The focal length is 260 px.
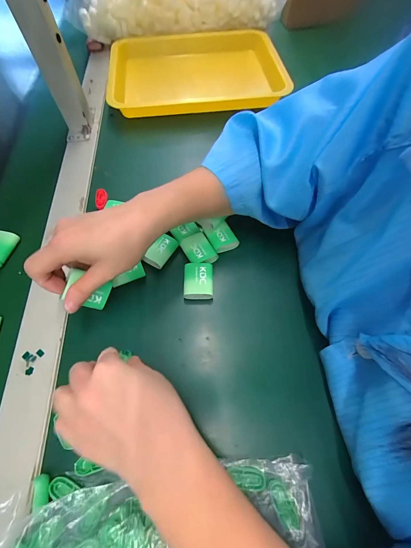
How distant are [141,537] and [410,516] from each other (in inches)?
7.23

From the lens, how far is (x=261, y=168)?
278mm

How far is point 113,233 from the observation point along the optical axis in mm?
224

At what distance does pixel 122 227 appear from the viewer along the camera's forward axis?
0.226 m

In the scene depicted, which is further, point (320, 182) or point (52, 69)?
point (52, 69)

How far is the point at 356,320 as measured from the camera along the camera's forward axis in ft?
0.820

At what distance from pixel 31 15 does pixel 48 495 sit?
0.537 meters

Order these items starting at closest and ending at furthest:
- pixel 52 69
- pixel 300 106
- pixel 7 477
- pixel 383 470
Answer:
pixel 383 470 → pixel 7 477 → pixel 300 106 → pixel 52 69

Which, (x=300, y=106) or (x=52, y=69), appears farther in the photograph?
(x=52, y=69)

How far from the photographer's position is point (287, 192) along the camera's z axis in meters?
0.275

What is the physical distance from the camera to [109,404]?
175 millimetres

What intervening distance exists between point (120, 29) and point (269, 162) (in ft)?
1.840

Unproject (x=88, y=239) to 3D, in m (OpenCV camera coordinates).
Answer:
(-0.100, -0.029, 0.216)

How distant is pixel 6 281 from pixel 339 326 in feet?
1.309

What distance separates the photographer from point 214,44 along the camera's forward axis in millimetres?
582

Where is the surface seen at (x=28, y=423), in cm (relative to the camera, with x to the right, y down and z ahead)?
(-17.2, 14.6, 24.1)

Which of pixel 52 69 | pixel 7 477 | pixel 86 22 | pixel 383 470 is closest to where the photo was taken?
pixel 383 470

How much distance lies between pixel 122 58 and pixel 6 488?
2.389ft

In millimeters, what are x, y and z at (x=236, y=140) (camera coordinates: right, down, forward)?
(33, -147, 292)

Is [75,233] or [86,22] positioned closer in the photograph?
[75,233]

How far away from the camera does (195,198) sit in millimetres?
260

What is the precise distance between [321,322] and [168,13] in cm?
67.2

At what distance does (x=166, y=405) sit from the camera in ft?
0.606
